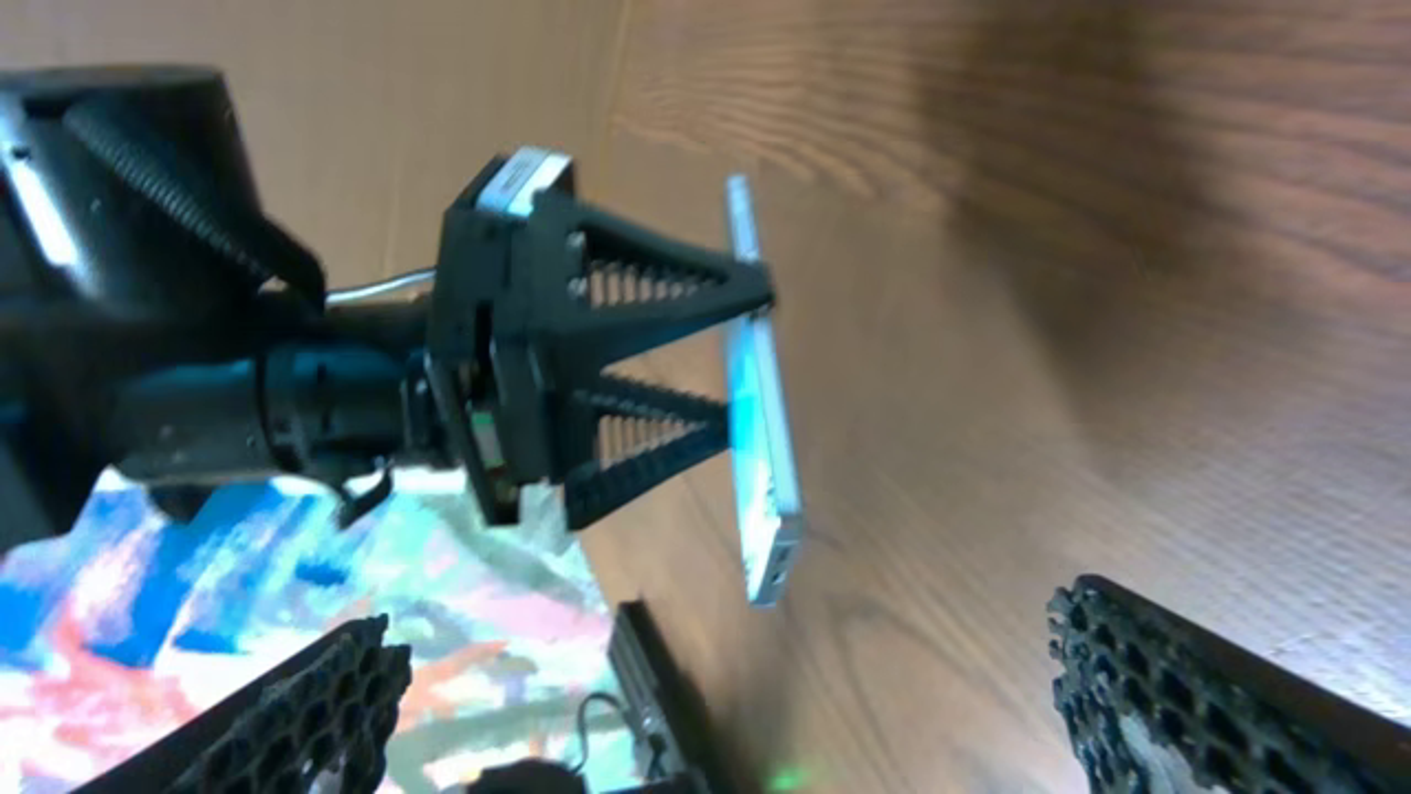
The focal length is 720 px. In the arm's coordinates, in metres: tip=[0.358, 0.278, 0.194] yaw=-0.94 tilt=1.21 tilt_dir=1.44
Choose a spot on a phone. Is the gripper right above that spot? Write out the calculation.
Phone: at (757, 420)
Going straight down, the gripper lands at: (1397, 628)
Error right in the image ≈ -0.085 m
Error up in the image ≈ 0.057 m
Image right, in the arm's axes = (cos(yaw), sin(yaw)) = (cos(-0.94), sin(-0.94)) = (0.590, -0.808)
Image up, in the arm's axes = (-sin(yaw), cos(yaw)) = (0.808, 0.590)
Move = error right × image right + error up × image up = -0.085 × (0.590, -0.808) + 0.057 × (0.808, 0.590) = (-0.004, 0.102) m
New position = tip + move = (0.358, 0.278) + (-0.004, 0.102) = (0.354, 0.380) m
Length of the move = √((-0.004)² + 0.102²) = 0.102 m
Lined up (within 0.02 m)? 0.102 ≥ 0.02, so no
